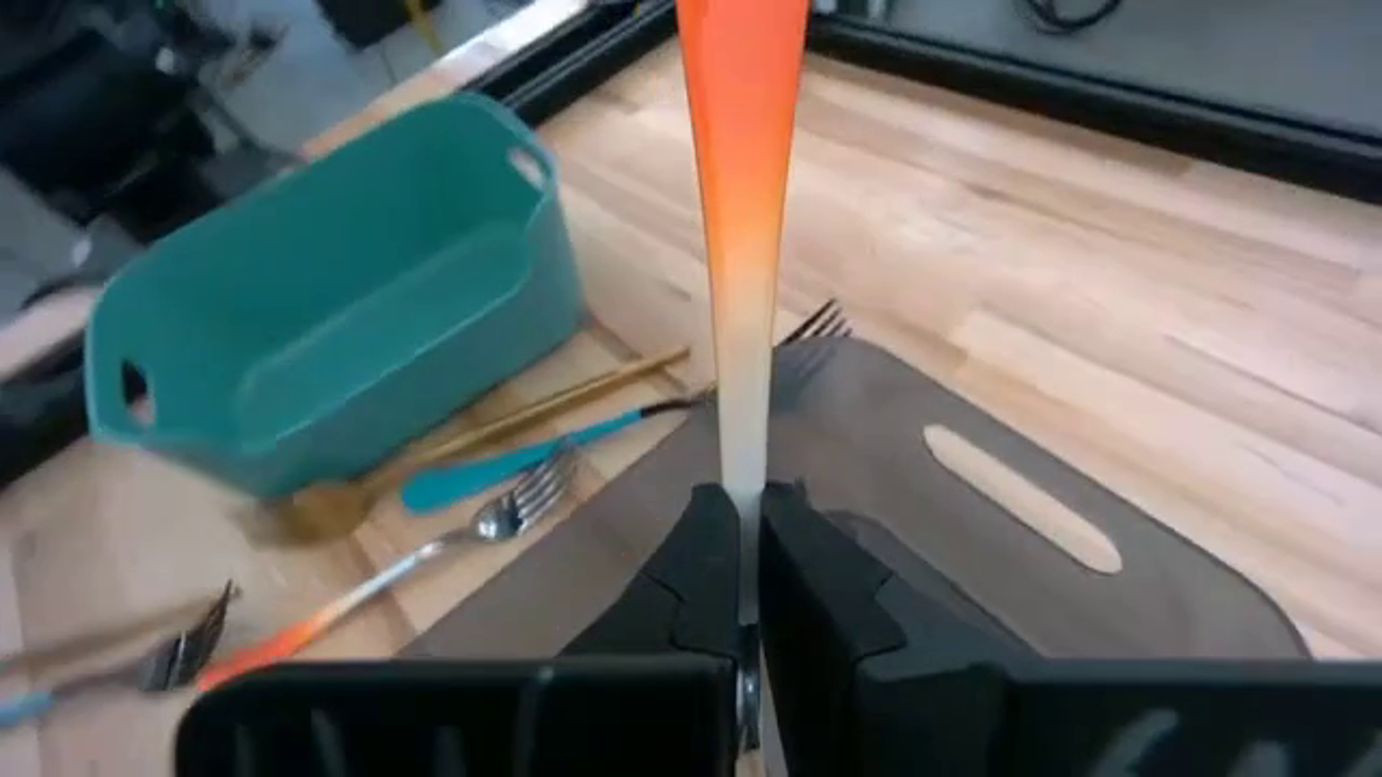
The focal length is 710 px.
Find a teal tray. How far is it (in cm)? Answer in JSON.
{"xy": [333, 309], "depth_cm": 38.8}
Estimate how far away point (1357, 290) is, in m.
0.266
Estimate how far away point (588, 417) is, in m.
0.314
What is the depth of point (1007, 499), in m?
0.247
